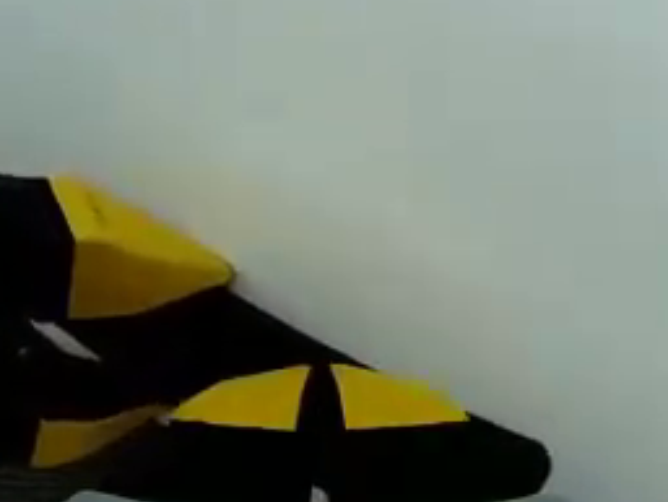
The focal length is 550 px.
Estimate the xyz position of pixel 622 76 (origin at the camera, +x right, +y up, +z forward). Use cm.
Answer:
(6.9, 3.8, 11.3)

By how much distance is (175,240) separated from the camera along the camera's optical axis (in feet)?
0.40

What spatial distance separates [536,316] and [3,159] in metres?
0.17

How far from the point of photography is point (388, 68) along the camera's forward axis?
12.3 cm

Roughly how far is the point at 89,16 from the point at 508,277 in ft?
0.44

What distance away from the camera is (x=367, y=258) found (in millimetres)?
139

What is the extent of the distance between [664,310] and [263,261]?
0.354 feet

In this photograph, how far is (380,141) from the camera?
12.9 centimetres

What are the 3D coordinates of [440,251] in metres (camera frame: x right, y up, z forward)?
(0.026, 0.000, 0.134)

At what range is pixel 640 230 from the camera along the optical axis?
4.83 inches

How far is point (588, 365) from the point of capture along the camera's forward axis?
0.14 meters

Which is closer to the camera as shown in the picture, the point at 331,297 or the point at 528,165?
the point at 528,165

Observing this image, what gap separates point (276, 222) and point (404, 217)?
0.03 metres

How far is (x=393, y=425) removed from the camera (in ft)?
0.30

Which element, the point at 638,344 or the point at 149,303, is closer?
the point at 149,303

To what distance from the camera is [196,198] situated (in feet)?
0.47

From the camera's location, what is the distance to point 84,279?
0.316 ft

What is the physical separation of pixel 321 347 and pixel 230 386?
0.04m

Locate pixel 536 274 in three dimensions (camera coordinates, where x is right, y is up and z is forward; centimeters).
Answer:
(5.0, -0.8, 13.1)

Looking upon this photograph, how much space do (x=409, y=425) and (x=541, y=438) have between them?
0.07 metres

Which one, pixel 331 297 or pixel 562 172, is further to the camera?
pixel 331 297
